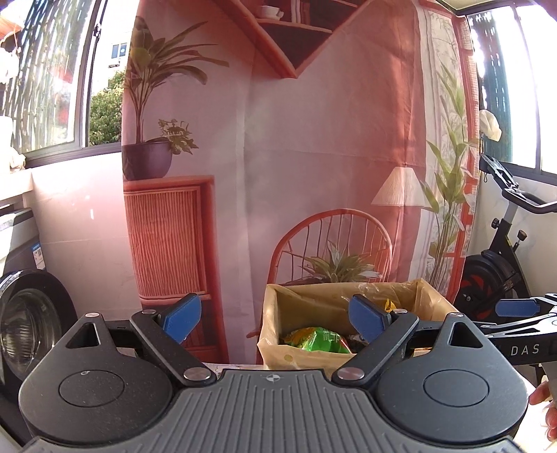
farther from lens, the point at (448, 324) or the point at (321, 129): The point at (321, 129).
depth to the point at (63, 242): 750mm.
depth reading for the point at (425, 188): 733mm.
camera-to-point at (280, 147) distance: 573mm.
sensor-to-point at (158, 61) distance: 435mm.
